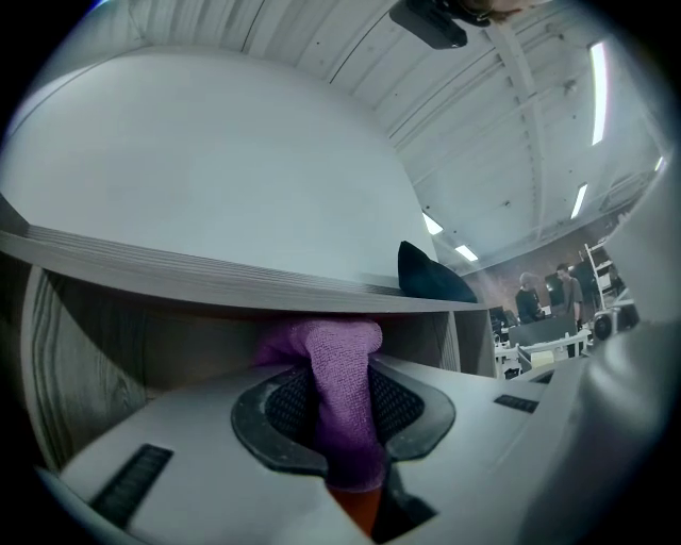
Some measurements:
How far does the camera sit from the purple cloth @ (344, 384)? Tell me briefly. Approximately 7.3cm.
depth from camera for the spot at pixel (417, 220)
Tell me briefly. Roughly 53.0cm from the viewpoint.
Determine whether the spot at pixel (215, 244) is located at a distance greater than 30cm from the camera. nope
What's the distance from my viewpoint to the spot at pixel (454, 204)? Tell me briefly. Close to 222.4cm.
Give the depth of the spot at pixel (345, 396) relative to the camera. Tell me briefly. Somewhere near 7.3cm.
